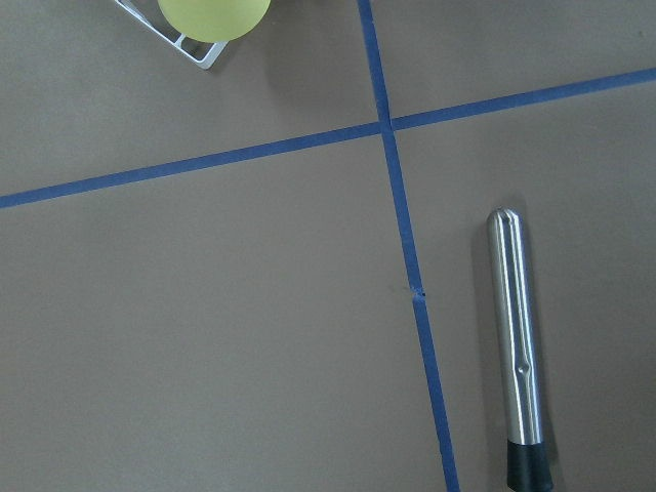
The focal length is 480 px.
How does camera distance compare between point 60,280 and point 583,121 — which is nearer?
point 583,121

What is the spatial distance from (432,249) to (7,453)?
1.298 ft

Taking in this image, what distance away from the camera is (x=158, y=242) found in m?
0.393

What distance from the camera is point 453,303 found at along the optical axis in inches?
14.75

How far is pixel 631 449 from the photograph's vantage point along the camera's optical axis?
36.4cm

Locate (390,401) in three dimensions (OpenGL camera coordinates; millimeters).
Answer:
(49, -121, -378)

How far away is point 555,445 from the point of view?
36.9cm

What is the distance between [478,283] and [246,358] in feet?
0.637

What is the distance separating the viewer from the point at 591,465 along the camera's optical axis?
36.6 cm

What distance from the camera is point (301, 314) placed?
384mm

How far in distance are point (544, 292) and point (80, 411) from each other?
390 millimetres

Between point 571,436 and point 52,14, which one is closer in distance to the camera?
point 571,436

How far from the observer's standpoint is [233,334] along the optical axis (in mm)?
388

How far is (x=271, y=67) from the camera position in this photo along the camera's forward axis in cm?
38.6

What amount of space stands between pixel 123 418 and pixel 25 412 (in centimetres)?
8.7

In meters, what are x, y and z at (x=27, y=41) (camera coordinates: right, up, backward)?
(-0.256, 0.176, -0.402)

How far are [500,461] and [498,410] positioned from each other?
40 mm

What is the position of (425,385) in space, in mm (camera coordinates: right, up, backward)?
(77, -108, -376)

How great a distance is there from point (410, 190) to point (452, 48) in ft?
0.381

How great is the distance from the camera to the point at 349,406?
0.381 metres

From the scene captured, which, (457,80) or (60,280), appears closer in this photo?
(457,80)
